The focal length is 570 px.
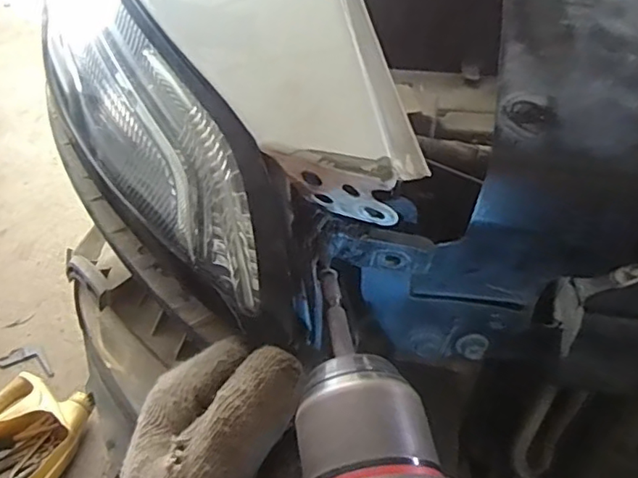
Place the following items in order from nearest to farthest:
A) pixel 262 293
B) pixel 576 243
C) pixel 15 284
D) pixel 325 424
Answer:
pixel 325 424
pixel 262 293
pixel 576 243
pixel 15 284

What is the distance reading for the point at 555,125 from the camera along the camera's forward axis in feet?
0.75

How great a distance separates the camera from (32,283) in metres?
1.39

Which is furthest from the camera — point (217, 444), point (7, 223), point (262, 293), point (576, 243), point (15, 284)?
point (7, 223)

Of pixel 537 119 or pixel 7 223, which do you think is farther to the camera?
pixel 7 223

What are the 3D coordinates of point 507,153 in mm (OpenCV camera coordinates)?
(69, -31, 222)

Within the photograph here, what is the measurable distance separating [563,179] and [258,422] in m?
0.14

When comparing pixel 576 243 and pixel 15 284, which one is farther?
pixel 15 284

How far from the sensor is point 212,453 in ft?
0.62

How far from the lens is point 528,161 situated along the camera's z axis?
0.22 meters

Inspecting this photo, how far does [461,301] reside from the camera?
27.2 cm

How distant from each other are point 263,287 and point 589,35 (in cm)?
16.9

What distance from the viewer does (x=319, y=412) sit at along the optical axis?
6.65 inches

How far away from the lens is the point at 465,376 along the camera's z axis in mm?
477

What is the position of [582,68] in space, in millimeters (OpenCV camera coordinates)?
(102, -67, 242)

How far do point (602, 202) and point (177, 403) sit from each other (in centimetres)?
17.4

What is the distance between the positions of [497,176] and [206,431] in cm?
14.4

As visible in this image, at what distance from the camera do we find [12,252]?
4.876 ft

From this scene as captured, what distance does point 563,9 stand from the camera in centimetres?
26.0

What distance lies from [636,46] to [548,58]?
0.04 m

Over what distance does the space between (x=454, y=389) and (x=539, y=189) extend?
29.7cm

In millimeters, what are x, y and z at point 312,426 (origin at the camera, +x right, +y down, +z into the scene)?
(-3, 57, 169)
